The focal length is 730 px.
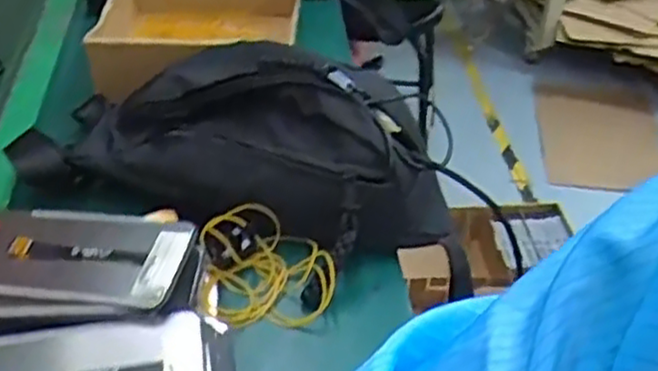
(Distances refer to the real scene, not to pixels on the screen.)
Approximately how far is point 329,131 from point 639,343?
33.2 cm

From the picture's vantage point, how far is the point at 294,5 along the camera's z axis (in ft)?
2.393

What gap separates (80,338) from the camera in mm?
476

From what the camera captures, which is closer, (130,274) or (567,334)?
(567,334)

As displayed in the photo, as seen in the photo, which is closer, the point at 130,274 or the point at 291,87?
the point at 130,274

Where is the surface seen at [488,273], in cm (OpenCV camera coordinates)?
(28.7, 15.8, 130.4)

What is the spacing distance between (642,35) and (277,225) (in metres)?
1.822

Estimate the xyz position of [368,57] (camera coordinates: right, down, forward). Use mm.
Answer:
(85, -275, 1566)

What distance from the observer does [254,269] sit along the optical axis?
533 millimetres

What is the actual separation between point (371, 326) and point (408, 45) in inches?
41.16

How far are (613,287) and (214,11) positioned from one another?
0.620 metres

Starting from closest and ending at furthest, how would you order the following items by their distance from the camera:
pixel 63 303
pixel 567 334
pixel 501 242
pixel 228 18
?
pixel 567 334 → pixel 63 303 → pixel 228 18 → pixel 501 242

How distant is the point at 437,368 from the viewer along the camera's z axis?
0.304m

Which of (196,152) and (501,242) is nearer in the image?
(196,152)

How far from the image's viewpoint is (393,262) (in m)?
0.544

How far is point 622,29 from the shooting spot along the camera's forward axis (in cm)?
201.0

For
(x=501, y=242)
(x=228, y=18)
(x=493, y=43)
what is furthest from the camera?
(x=493, y=43)

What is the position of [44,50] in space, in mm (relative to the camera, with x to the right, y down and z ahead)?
(-290, -138, 743)

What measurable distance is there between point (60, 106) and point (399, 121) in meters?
0.324

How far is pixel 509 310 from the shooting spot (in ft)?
0.951

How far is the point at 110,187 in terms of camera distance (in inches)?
22.61

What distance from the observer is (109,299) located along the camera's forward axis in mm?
442

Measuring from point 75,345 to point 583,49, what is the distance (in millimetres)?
1974
